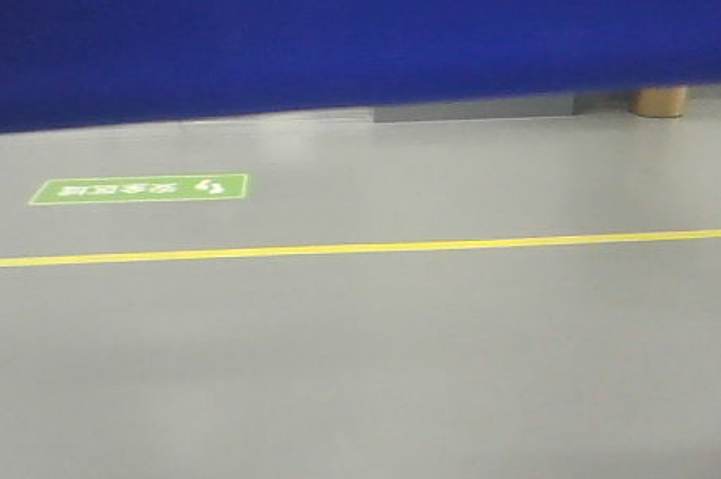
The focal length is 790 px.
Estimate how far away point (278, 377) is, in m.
1.76
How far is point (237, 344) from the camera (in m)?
1.88
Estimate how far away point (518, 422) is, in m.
1.59
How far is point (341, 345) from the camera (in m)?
1.87
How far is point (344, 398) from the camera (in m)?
1.70
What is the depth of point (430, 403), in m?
1.66
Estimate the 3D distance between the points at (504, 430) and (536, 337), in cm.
39.3
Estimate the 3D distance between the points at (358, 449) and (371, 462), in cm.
4.9
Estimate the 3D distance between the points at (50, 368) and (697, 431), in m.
1.40
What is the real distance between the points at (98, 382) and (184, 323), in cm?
28.5
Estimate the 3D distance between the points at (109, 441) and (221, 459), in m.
0.24
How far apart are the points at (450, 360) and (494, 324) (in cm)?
16.7
